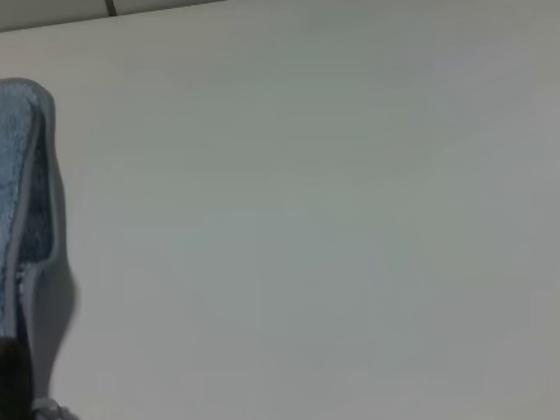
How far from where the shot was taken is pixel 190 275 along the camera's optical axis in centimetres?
46.4

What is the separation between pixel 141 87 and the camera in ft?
1.910

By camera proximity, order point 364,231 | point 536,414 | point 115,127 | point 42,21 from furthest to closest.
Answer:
1. point 42,21
2. point 115,127
3. point 364,231
4. point 536,414

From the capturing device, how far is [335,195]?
49.6 cm

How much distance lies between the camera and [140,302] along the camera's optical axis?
0.455 metres

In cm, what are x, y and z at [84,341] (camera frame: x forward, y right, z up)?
(44.1, -11.0, -7.4)

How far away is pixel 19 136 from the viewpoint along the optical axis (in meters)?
0.536

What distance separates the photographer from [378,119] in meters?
0.538

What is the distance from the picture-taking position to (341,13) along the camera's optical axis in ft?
2.038

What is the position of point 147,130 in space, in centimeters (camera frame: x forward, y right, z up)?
(55.0, -9.4, 5.7)

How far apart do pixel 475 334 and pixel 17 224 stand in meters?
0.277

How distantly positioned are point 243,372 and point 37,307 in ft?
0.433

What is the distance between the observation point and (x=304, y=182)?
1.658 ft

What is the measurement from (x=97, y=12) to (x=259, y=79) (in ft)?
0.582

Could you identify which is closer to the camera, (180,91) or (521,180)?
(521,180)

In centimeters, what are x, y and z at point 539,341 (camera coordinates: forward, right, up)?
(41.6, 13.8, -7.0)

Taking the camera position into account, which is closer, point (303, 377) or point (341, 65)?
point (303, 377)

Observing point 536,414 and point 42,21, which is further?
point 42,21

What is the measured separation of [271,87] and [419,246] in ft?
0.585

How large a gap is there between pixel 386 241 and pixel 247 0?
0.903 feet

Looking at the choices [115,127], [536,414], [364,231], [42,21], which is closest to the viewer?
[536,414]

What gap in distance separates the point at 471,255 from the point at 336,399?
4.78 inches

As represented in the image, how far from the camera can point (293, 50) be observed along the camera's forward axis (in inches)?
23.43
